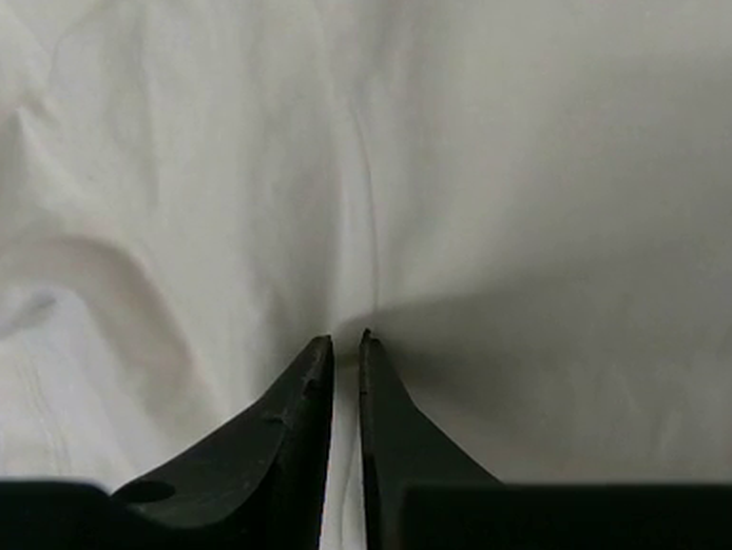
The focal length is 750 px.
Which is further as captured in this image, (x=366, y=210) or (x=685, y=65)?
(x=366, y=210)

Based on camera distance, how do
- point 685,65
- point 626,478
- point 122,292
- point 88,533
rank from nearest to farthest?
point 88,533, point 685,65, point 626,478, point 122,292

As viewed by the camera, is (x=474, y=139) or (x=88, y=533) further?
(x=474, y=139)

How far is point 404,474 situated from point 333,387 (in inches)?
1.38

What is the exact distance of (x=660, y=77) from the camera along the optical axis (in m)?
0.116

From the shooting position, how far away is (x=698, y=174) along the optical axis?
117mm

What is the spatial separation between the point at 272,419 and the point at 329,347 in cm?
4.0

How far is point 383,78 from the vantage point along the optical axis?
0.441 ft

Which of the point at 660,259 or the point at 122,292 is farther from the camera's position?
the point at 122,292

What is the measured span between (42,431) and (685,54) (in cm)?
19.6

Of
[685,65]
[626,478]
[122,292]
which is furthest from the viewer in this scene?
[122,292]

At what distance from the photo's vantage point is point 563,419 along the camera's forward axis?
0.137 metres

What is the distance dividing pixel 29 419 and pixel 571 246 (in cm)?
17.2

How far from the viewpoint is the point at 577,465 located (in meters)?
0.139

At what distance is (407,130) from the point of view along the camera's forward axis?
0.441 ft

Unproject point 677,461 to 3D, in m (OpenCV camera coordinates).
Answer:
(0.054, 0.032, 0.130)

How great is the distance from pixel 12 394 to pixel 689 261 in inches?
7.64

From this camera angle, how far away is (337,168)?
5.61 inches

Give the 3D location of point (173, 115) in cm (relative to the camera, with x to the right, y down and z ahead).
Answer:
(-4.2, -3.5, 16.3)

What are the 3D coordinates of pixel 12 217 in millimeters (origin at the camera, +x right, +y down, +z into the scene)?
(-91, -15, 192)

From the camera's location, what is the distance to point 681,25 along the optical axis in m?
0.114

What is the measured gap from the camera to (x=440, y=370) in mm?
144

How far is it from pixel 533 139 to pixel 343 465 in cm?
6.8
